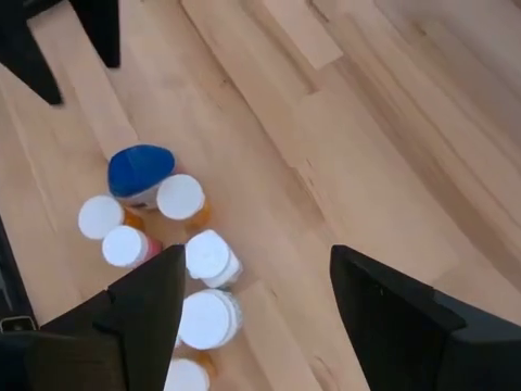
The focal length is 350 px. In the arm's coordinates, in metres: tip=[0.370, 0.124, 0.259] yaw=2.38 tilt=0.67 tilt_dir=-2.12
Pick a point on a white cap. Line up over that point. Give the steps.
White cap: pixel (179, 193)
Where the gripper would land: (282, 292)
Offset right in the picture ~ -0.093 m
Offset up in the picture ~ 0.091 m
Picture right, in the arm's axes = (cos(yaw), sin(yaw)) = (cos(2.38), sin(2.38)) = (-0.724, 0.690)
Picture up, in the arm's axes = (-sin(yaw), cos(yaw)) = (-0.690, -0.724)
Move = offset right * picture right + offset up * picture up = -0.093 * (-0.724, 0.690) + 0.091 * (-0.690, -0.724) = (0.005, -0.130) m
Goal = tip + move = (0.370, 0.124) + (0.005, -0.130) = (0.375, -0.006) m
Distance to move = sqrt(0.005**2 + (-0.130)**2) = 0.130 m
Lined up before moving (within 0.02 m)? 0.130 >= 0.02, so no
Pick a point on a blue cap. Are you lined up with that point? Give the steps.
Blue cap: pixel (140, 166)
Where the gripper would land: (282, 292)
Offset right in the picture ~ -0.128 m
Offset up in the picture ~ 0.114 m
Picture right, in the arm's axes = (cos(yaw), sin(yaw)) = (cos(2.38), sin(2.38)) = (-0.724, 0.690)
Picture up, in the arm's axes = (-sin(yaw), cos(yaw)) = (-0.690, -0.724)
Move = offset right * picture right + offset up * picture up = -0.128 * (-0.724, 0.690) + 0.114 * (-0.690, -0.724) = (0.014, -0.171) m
Goal = tip + move = (0.370, 0.124) + (0.014, -0.171) = (0.384, -0.047) m
Distance to move = sqrt(0.014**2 + (-0.171)**2) = 0.172 m
Lined up (within 0.02 m)? 0.172 >= 0.02, so no
